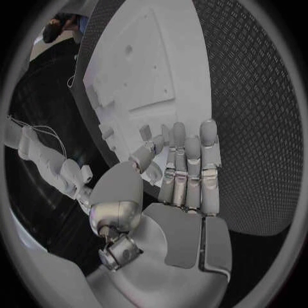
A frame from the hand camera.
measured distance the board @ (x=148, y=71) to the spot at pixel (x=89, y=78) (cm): 22.4
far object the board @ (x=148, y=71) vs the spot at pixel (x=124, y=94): spot at pixel (x=124, y=94)
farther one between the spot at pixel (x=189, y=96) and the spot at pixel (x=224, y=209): spot at pixel (x=224, y=209)
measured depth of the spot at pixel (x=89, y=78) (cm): 18.1
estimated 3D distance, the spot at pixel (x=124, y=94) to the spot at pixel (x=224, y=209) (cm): 33.9
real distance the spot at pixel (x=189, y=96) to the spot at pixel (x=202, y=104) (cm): 2.1
